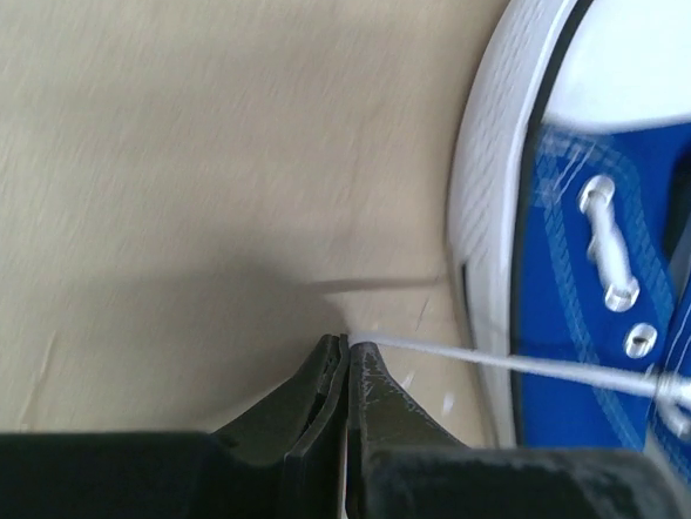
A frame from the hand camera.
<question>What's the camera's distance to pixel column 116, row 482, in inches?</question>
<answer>Pixel column 116, row 482 sits about 1.2 inches away.</answer>
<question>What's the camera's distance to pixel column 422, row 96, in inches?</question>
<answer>Pixel column 422, row 96 sits about 5.9 inches away.</answer>
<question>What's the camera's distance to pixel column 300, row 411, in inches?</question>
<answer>Pixel column 300, row 411 sits about 3.4 inches away.</answer>
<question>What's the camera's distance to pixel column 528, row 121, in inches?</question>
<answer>Pixel column 528, row 121 sits about 5.1 inches away.</answer>
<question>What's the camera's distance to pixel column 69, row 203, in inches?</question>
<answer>Pixel column 69, row 203 sits about 4.7 inches away.</answer>
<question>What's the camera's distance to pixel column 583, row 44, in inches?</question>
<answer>Pixel column 583, row 44 sits about 5.0 inches away.</answer>
